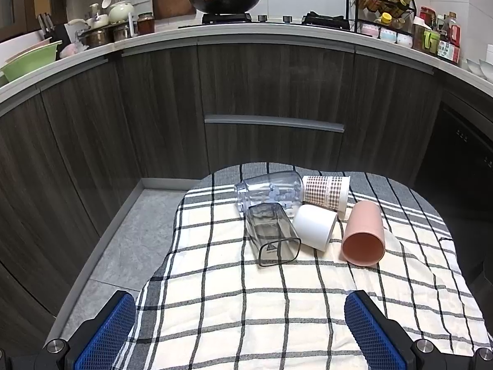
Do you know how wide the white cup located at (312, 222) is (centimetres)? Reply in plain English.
Around 6.5 cm across.
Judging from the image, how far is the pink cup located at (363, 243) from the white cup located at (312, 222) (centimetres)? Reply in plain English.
Roughly 10.1 cm.
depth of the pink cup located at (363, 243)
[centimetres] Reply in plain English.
Close to 39.3 cm.
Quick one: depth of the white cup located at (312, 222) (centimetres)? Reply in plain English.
Depth: 38.7 cm.
